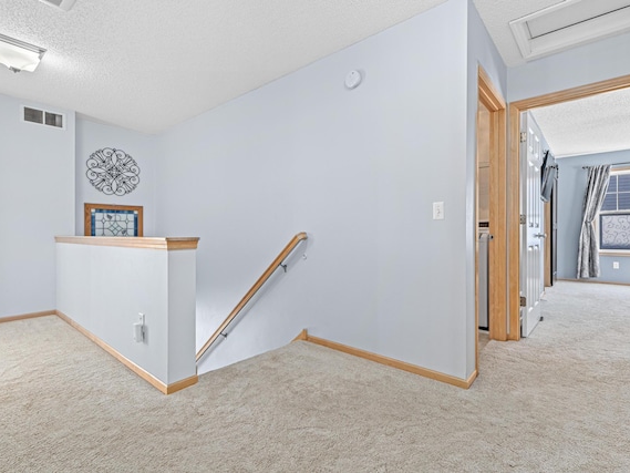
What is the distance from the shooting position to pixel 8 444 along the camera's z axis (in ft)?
4.89

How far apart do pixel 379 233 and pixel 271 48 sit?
5.44ft

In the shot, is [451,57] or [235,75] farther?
[235,75]

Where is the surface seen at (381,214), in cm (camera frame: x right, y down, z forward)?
(46, -15, 241)

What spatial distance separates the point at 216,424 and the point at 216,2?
7.89 feet

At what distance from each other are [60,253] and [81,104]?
64.6 inches

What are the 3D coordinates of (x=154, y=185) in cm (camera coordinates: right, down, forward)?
(-234, -74, 505)

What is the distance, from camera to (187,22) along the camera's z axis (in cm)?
236

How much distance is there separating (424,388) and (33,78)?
164 inches

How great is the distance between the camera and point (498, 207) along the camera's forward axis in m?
2.89

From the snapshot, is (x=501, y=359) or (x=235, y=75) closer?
(x=501, y=359)

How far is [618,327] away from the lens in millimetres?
3311

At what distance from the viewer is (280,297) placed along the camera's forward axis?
315 centimetres

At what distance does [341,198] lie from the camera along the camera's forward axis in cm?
265

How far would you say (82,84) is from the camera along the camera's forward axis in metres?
3.32

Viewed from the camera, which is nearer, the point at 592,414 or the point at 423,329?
the point at 592,414

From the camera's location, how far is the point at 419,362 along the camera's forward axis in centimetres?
222

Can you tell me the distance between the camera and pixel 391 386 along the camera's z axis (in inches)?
80.3

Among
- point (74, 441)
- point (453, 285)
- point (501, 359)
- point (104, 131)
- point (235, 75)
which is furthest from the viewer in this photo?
point (104, 131)

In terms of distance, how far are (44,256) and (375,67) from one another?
3969mm

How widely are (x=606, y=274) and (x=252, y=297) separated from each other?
21.3 ft

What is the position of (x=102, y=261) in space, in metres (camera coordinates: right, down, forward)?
(-1.64, 0.20, 2.68)

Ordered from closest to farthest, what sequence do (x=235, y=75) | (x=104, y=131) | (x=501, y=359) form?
(x=501, y=359), (x=235, y=75), (x=104, y=131)
